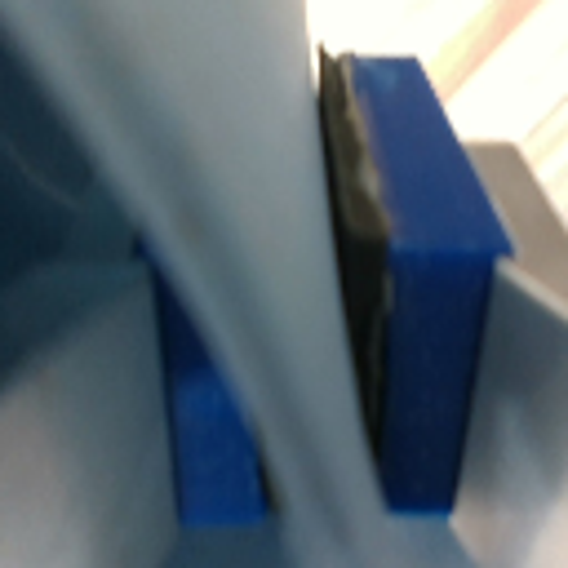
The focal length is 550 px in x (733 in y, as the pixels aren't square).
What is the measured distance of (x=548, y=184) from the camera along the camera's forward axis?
542 millimetres

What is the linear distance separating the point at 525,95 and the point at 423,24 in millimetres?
119

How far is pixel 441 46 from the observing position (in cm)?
47.1

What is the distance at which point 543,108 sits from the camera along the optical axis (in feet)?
1.693

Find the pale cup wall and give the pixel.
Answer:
(246, 246)

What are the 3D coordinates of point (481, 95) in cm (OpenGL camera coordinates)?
(17.6, 12.6, -49.5)

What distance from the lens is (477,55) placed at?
48.2 cm

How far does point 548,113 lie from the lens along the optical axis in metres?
0.519

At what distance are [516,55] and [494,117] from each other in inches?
1.70

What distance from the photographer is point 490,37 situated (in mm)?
481

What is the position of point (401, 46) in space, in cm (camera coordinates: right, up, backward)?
(9.8, 14.8, -46.2)

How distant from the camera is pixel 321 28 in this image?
1.440 ft

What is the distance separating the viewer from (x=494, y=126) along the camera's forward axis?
1.664ft
